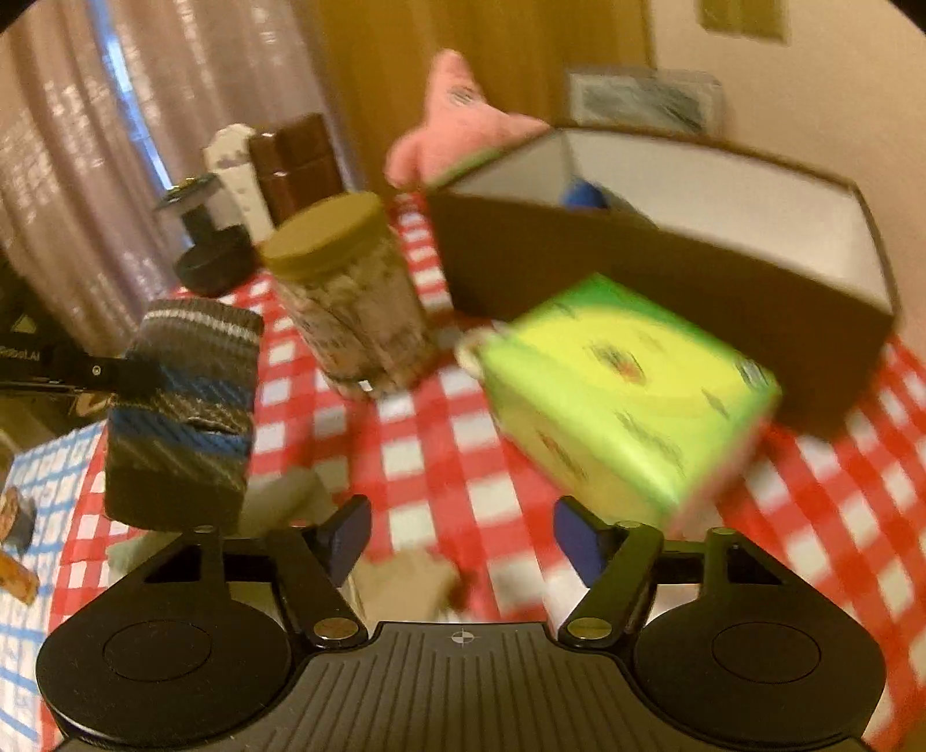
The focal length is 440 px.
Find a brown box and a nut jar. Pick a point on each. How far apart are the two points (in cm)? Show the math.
Brown box: at (695, 255), depth ~ 20.6 cm
Nut jar: at (353, 301), depth ~ 27.5 cm
Gap across the image ~ 20.1 cm
Depth gap = 27.5 - 20.6 = 6.9 cm
Total distance = sqrt(gap across the image**2 + depth gap**2) = sqrt(20.1**2 + 6.9**2) = 21.3 cm
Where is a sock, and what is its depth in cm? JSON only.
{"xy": [186, 405], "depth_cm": 21.9}
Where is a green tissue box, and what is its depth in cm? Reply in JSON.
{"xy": [625, 400], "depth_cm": 18.2}
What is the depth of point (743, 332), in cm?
21.6
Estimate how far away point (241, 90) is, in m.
1.013
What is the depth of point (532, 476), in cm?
26.1
